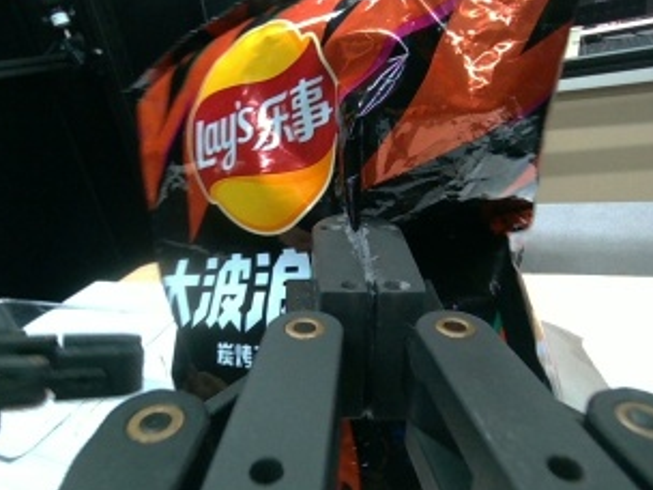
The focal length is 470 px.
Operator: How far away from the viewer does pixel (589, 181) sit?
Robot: 4.7 ft.
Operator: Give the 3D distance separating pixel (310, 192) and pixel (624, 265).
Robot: 6.4 ft.
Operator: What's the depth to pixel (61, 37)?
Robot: 4.2 ft.
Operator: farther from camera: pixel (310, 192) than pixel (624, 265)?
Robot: No.
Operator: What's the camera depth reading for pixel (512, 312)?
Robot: 0.4 ft.
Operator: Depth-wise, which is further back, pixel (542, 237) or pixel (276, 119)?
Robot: Pixel (542, 237).
